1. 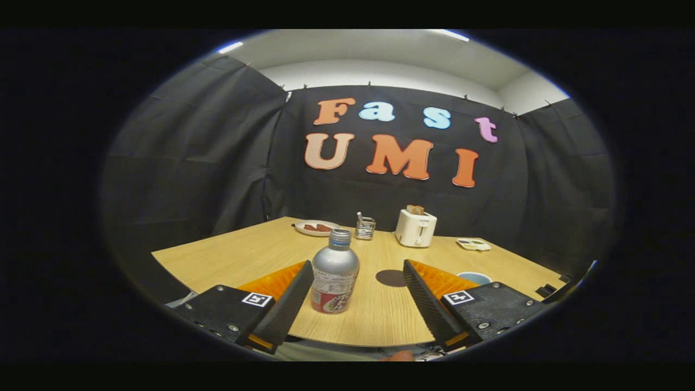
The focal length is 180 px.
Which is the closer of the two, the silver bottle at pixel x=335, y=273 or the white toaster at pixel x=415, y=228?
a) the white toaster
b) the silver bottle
b
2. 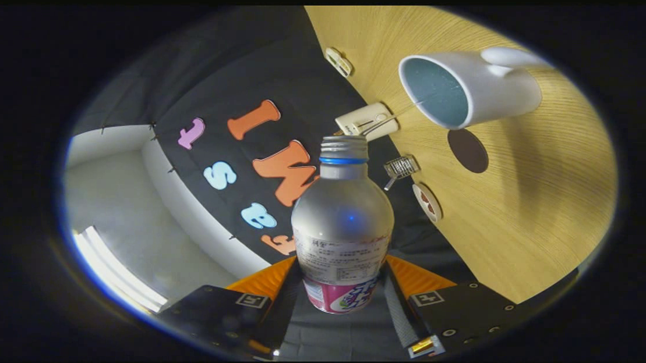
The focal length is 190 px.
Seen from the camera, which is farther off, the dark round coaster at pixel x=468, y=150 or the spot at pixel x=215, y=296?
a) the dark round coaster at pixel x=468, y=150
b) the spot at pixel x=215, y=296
a
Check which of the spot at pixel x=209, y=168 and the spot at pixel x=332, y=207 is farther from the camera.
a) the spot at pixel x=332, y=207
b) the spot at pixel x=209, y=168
b
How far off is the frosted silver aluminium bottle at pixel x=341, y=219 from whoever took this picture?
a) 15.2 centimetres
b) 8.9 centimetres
b
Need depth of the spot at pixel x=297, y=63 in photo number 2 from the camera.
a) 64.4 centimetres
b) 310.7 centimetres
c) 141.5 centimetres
a
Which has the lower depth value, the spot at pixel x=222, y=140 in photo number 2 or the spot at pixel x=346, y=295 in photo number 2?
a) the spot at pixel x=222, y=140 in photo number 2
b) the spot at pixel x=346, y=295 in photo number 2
b
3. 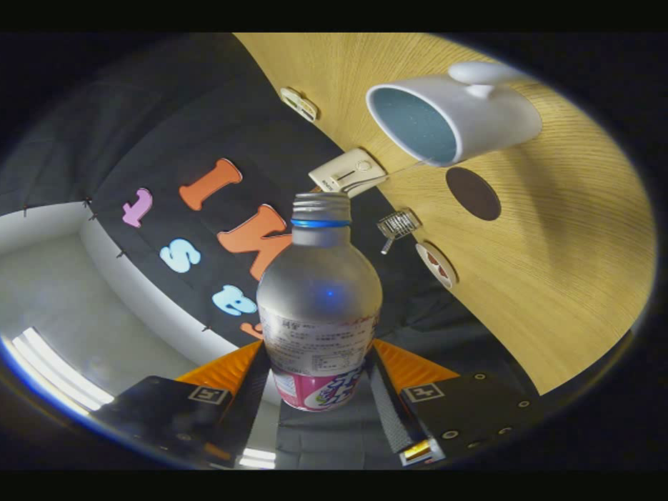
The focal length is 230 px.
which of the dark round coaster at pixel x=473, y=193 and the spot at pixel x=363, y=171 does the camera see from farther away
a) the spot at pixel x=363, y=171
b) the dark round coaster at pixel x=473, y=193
a
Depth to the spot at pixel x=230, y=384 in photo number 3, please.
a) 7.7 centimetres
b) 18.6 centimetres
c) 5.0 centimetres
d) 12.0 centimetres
a
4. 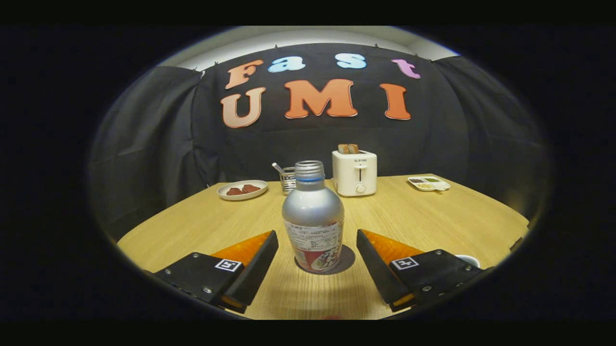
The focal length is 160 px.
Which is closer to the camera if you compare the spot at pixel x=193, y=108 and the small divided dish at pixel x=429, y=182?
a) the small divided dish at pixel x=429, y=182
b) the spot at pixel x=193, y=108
a
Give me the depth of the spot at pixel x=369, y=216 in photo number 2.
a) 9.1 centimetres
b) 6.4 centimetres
a
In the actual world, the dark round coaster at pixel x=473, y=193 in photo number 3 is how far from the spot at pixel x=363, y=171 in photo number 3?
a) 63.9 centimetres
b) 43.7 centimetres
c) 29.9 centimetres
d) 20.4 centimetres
c
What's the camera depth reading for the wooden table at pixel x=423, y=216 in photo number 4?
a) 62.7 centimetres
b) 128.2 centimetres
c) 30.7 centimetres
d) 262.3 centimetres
c
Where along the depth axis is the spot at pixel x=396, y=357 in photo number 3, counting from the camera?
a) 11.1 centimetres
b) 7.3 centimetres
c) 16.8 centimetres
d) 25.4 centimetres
a
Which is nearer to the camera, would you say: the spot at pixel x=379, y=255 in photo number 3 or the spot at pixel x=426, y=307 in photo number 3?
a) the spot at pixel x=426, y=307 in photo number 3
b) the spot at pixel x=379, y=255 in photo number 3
b
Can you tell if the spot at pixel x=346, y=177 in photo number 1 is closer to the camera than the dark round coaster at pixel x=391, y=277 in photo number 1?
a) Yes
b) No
b
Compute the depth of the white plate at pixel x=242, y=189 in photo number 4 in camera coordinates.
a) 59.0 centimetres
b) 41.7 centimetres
a
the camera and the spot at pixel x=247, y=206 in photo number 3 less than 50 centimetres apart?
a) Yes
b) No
b
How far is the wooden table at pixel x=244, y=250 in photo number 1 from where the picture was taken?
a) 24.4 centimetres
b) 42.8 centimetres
b
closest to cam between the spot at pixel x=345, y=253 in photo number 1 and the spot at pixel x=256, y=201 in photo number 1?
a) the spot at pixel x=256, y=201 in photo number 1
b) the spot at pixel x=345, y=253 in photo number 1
b
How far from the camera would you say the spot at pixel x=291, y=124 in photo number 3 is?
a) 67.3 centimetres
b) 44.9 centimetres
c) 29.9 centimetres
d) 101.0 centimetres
a
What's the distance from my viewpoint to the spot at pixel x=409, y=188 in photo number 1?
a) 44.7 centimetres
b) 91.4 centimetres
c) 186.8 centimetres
b
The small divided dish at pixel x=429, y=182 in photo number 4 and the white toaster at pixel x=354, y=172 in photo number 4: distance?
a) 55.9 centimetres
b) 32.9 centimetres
b
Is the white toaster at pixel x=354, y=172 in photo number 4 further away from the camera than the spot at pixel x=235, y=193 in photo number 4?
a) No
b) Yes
a
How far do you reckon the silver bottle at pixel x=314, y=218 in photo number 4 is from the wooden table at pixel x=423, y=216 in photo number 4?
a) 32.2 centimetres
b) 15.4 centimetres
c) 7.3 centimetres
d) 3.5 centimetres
a
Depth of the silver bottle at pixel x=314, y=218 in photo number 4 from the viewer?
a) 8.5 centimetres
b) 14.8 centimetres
b
